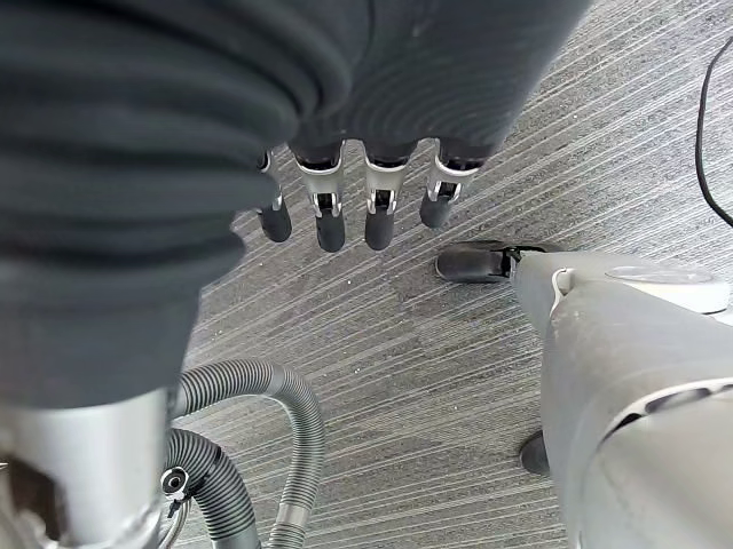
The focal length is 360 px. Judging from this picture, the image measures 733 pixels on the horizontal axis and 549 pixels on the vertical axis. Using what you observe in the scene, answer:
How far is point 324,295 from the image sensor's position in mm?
682

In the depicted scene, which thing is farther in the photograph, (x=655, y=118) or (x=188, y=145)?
(x=655, y=118)

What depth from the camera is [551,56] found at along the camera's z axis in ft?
0.323

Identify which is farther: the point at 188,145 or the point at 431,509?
the point at 431,509

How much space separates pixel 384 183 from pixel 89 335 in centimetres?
14.6

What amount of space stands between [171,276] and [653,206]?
63.9 cm

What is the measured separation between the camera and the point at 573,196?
0.531 meters

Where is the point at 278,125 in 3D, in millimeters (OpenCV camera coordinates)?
(-16, -39, 84)

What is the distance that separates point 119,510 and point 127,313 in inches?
3.30

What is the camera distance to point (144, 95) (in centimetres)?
6.3

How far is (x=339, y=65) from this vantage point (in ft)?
0.268

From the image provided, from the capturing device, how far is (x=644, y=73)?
0.482 metres

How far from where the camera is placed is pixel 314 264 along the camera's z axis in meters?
0.677

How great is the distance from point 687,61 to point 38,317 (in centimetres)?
71.2

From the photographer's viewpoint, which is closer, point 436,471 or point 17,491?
point 17,491

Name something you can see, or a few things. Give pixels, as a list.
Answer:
- grey striped floor [458, 379]

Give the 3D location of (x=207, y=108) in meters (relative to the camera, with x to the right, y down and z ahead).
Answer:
(-0.027, -0.036, 0.070)

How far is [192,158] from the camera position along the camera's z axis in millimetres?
74
